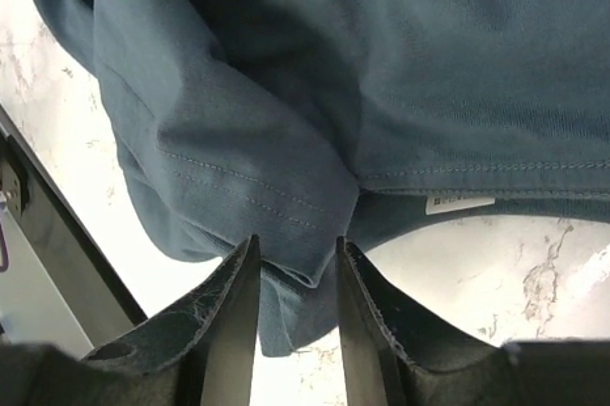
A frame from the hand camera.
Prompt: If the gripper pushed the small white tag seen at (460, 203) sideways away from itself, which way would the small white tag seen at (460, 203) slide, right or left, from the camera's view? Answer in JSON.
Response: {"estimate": "right"}

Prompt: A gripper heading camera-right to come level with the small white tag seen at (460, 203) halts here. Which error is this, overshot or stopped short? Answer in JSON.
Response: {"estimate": "stopped short"}

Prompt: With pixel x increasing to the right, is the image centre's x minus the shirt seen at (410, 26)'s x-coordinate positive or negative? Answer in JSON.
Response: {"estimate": "negative"}

